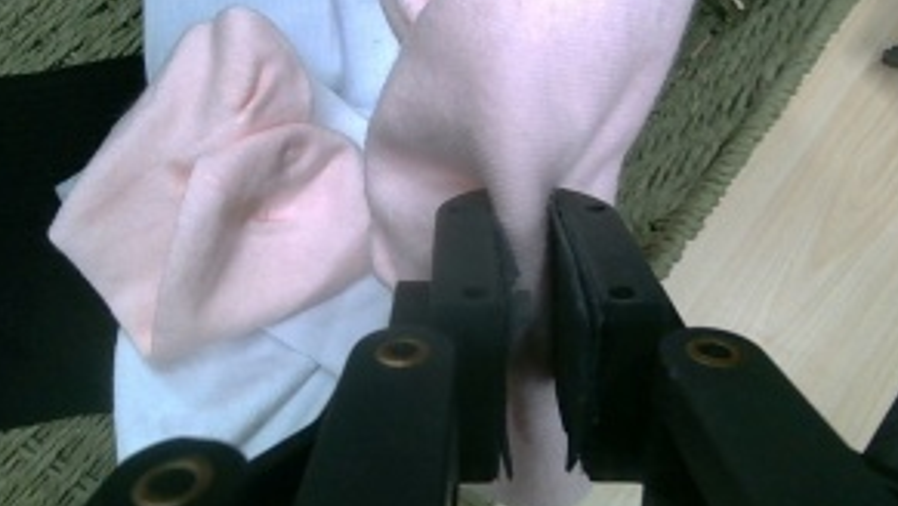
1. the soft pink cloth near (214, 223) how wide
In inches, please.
3.3 in
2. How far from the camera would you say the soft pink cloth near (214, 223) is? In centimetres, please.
19.5 cm
